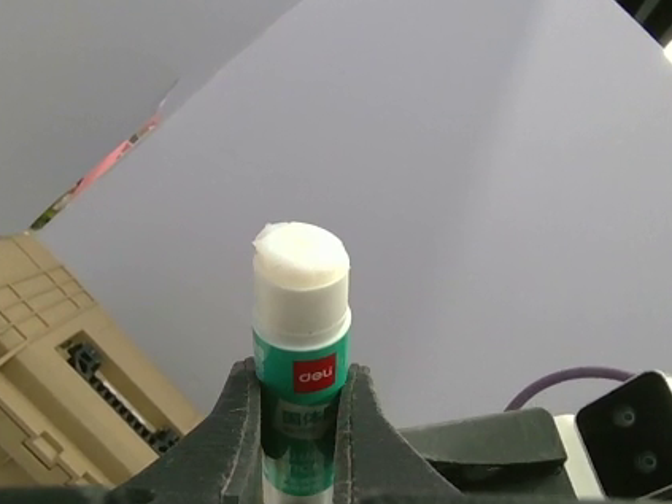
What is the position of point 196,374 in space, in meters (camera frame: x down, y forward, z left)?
(0.167, 0.840, 0.191)

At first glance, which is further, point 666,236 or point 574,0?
point 574,0

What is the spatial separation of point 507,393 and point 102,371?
48.1 cm

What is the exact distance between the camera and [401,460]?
0.282ft

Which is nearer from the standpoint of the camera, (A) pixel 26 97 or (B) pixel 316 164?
(A) pixel 26 97

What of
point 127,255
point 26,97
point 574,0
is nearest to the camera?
point 26,97

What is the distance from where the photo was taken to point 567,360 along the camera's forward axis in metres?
0.765

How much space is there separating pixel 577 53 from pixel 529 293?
0.310 meters

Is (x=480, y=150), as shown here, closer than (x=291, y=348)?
No

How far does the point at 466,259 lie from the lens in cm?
79.9

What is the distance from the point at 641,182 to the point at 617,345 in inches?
8.05

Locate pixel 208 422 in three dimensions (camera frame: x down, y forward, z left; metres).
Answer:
(0.028, 0.100, 0.021)

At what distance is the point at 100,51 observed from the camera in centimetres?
73.5

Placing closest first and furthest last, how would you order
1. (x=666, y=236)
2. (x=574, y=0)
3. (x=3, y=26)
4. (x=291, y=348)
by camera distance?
(x=291, y=348) → (x=3, y=26) → (x=666, y=236) → (x=574, y=0)

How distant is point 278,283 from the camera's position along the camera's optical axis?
0.362 ft

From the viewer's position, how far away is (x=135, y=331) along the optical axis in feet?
2.826

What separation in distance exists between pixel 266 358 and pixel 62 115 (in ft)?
2.456

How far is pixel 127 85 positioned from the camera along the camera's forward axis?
0.813 meters

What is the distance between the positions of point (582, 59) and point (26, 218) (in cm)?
78.2

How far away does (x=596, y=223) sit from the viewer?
0.777 m

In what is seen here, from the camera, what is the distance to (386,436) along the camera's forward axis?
0.096 meters

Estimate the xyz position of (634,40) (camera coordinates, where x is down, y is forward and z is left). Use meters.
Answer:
(-0.263, 0.794, -0.374)

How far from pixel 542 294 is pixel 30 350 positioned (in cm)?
57.9
